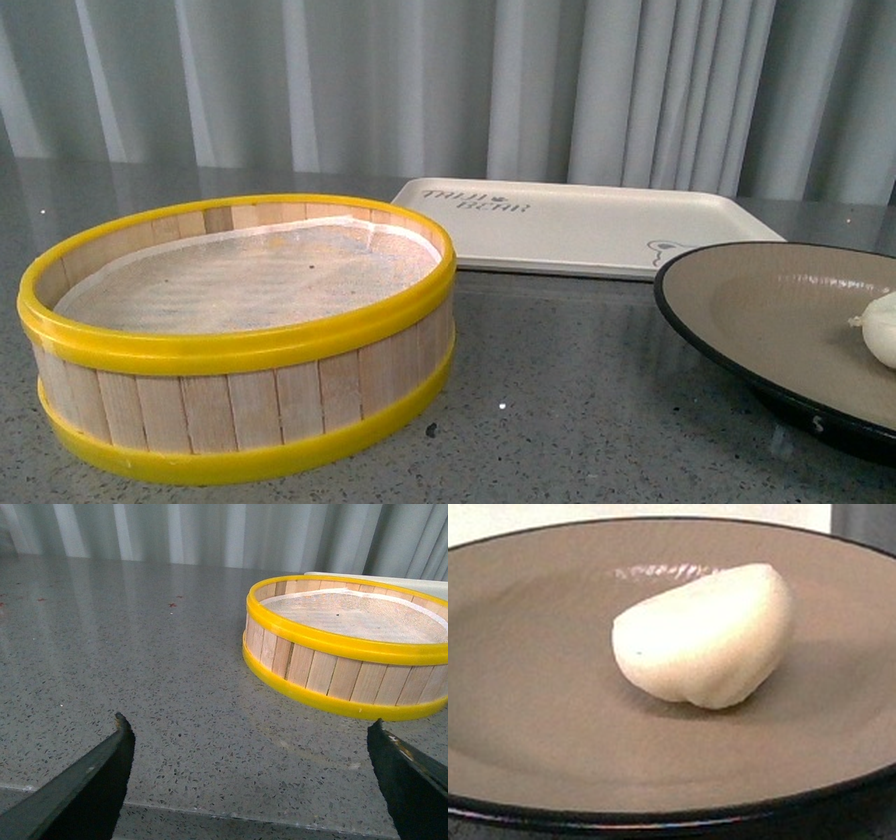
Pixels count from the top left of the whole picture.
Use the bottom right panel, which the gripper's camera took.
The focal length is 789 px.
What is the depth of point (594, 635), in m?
0.307
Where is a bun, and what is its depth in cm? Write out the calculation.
Location: (705, 635)
Edges: (628, 677), (791, 612)
Size in the image = √((791 − 628)² + (677 − 612)²) = 175 px
Physical size ≈ 5.4 cm
Distance = focal length × physical size ÷ size in the image = 789 × 5.4 ÷ 175 = 24.3 cm
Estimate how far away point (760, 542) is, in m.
0.335
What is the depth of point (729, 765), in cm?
24.6
